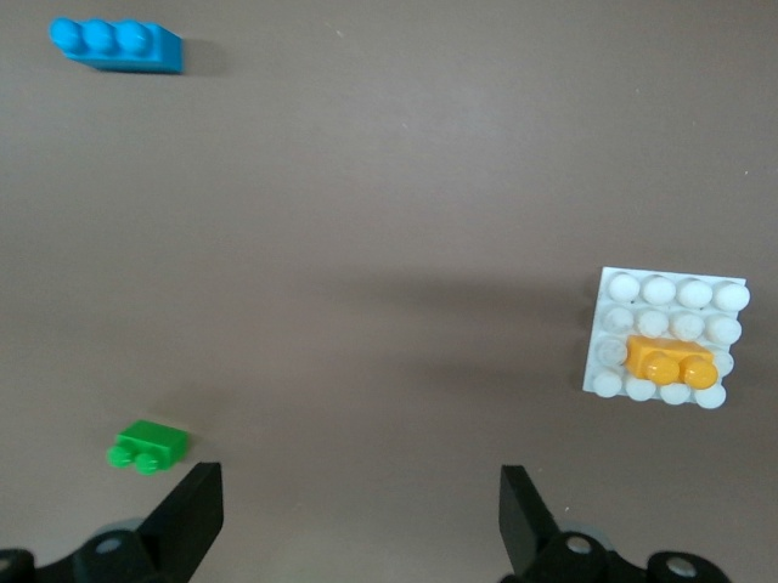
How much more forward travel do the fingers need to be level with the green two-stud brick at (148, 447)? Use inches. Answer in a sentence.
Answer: Looking down the gripper's axis, the fingertips are behind the green two-stud brick at (148, 447) by 13.3in.
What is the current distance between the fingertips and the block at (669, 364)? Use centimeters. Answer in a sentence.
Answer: The separation between the fingertips and the block at (669, 364) measures 34.9cm.
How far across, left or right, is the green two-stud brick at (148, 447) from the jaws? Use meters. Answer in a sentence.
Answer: Compared with the fingertips, the green two-stud brick at (148, 447) sits off to the side by 0.258m left.
